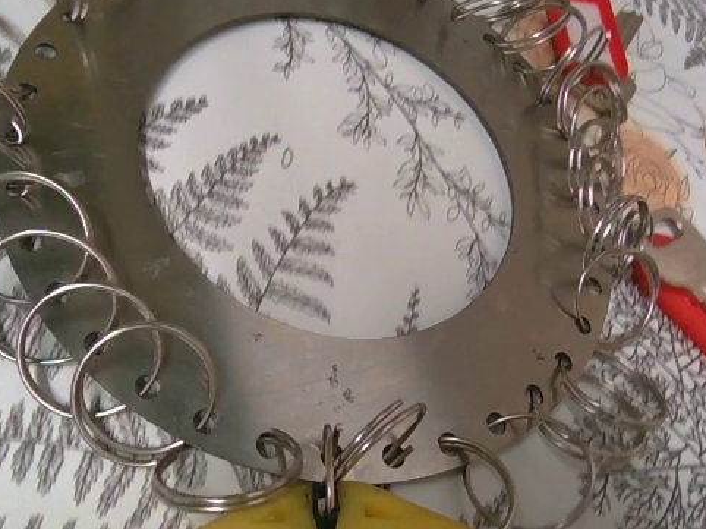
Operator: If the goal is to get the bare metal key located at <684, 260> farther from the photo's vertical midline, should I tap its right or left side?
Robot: Left
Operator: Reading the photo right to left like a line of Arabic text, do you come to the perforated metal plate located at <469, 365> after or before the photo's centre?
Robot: Before
